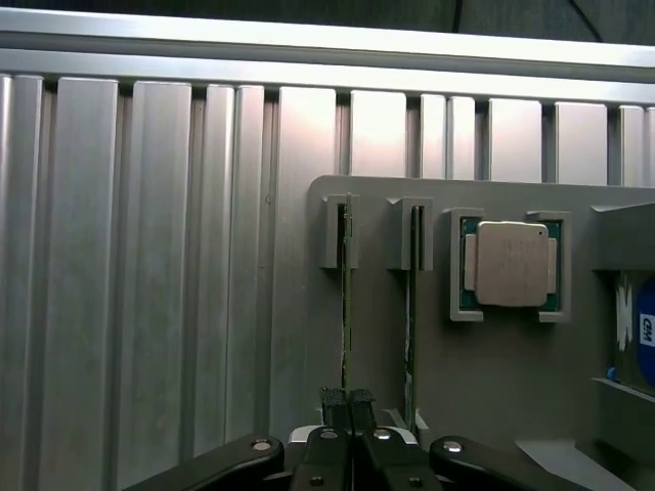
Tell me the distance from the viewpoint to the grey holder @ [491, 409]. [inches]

Roughly 8.5 in.

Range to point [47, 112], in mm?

Close to 217 mm.

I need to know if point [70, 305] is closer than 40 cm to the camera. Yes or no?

Yes

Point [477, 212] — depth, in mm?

That's 207 mm.

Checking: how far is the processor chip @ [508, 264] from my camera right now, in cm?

About 20.4 cm from the camera.

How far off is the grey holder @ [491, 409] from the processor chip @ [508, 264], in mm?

They're about 80 mm apart.

